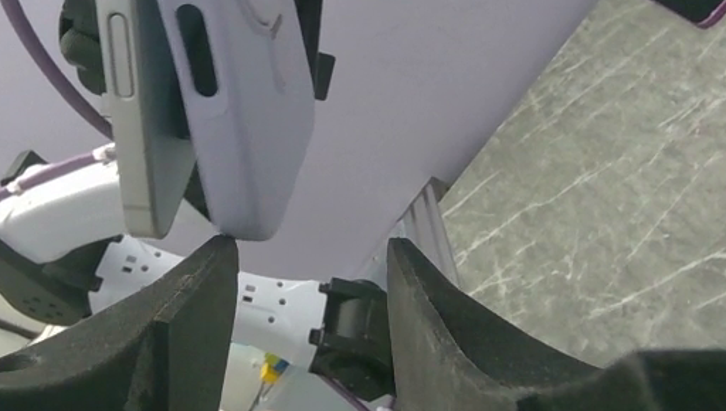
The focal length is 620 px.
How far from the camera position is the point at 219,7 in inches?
4.27

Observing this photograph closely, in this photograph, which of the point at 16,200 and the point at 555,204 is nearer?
the point at 16,200

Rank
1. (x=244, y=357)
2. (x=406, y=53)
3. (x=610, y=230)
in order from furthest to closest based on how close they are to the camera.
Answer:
(x=244, y=357) → (x=406, y=53) → (x=610, y=230)

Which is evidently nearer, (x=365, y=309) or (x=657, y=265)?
(x=657, y=265)

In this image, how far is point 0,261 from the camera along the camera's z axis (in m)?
0.448

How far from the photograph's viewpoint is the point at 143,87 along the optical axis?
120 millimetres

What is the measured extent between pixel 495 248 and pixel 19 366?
1.925 ft

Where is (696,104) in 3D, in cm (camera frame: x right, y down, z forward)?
(25.2, -7.7, 47.2)

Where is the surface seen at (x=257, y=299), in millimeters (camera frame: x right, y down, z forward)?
(-90, 79, 521)

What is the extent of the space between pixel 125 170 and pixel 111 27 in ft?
0.105

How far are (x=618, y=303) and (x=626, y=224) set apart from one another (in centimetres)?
6.5

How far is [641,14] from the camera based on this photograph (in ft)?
1.896

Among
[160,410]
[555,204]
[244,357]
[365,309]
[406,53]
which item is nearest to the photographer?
[160,410]

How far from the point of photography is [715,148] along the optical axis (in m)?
0.442

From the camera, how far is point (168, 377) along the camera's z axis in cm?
8.9

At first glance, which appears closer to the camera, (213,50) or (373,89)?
(213,50)

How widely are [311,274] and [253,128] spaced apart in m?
0.787

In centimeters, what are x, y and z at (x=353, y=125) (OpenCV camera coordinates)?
(-1.3, -10.1, 76.8)

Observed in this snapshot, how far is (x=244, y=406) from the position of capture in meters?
1.109

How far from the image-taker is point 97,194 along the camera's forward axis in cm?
40.0

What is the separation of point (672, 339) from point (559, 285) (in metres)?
0.124

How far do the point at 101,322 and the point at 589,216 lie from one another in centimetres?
49.3

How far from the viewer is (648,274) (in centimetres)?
45.0
